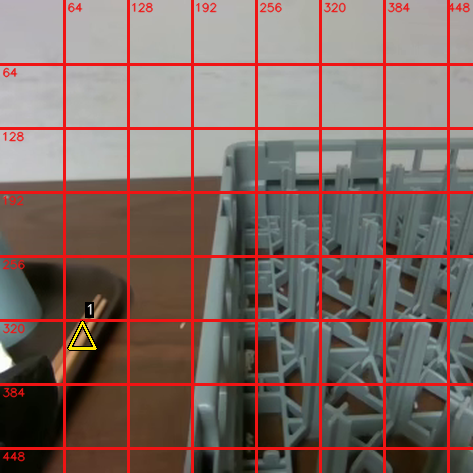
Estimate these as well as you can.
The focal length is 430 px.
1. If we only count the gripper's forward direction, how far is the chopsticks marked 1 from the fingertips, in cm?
18.6 cm
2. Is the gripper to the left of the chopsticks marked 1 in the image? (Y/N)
N
